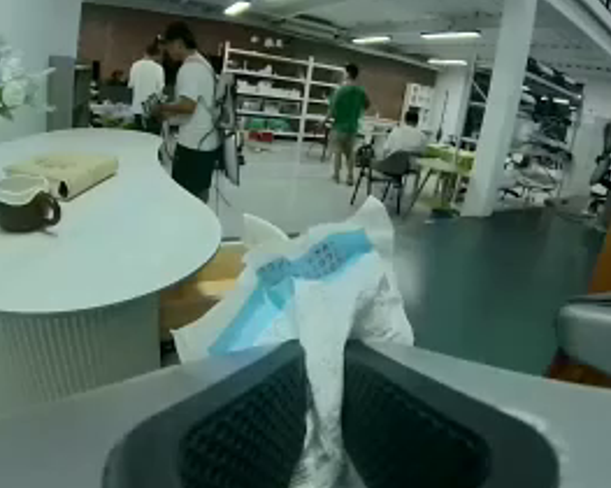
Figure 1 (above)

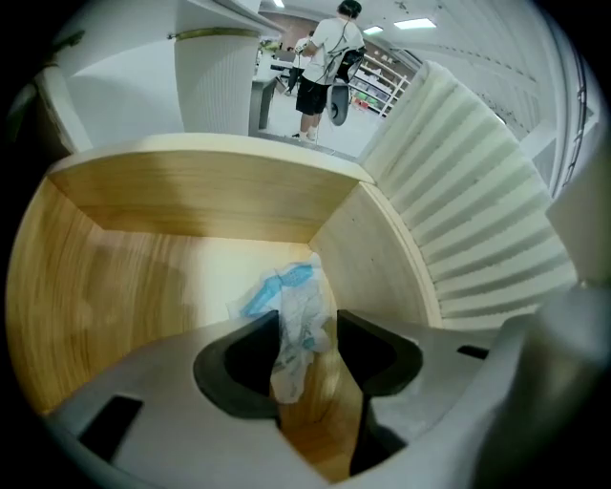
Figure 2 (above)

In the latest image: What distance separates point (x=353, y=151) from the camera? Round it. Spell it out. one hundred eighty centimetres
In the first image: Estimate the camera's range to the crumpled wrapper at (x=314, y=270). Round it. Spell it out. twelve centimetres
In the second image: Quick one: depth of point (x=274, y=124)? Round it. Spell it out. one hundred fifty-seven centimetres
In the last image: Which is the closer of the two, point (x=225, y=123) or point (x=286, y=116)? point (x=225, y=123)
